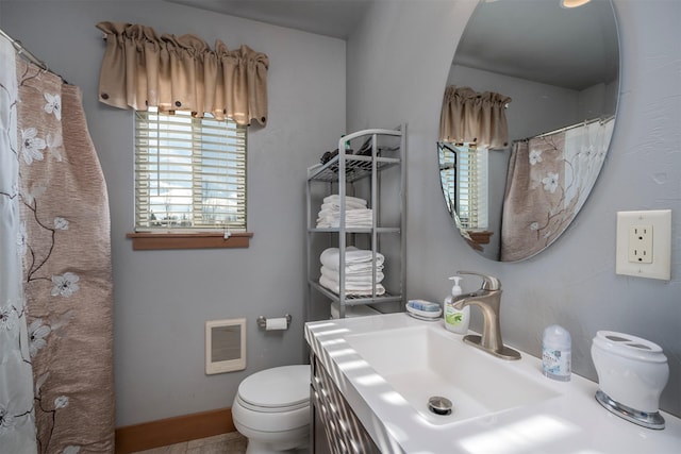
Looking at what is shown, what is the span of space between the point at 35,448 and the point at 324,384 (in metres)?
1.12

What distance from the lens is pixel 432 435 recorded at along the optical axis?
46cm

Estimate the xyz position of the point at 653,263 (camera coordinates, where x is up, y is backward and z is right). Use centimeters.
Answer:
(-6, -53, 55)

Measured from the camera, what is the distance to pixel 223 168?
181cm

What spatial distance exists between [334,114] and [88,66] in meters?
1.34

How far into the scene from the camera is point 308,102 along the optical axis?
6.40 feet

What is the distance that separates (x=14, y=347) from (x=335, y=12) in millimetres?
2083

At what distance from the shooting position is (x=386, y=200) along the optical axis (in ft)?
4.90

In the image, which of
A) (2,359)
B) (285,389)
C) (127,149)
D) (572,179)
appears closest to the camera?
(572,179)

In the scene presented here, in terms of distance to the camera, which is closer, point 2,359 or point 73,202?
point 2,359

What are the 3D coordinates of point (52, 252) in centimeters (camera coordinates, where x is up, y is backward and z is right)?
(-11, -134, -128)

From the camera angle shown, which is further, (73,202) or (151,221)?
(151,221)

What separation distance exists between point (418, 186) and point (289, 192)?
3.03ft

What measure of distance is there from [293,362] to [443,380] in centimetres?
125

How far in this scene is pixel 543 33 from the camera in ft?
2.49

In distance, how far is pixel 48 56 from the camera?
1.51 m

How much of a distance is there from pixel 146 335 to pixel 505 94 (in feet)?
6.50

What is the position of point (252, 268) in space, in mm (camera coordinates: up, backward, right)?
(-252, -1833, -533)

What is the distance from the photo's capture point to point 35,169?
128cm

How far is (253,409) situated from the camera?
49.9 inches

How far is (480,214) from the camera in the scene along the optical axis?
93 cm

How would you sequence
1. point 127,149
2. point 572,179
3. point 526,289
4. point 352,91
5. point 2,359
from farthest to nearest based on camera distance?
point 352,91
point 127,149
point 2,359
point 526,289
point 572,179

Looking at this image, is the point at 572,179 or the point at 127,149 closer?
the point at 572,179
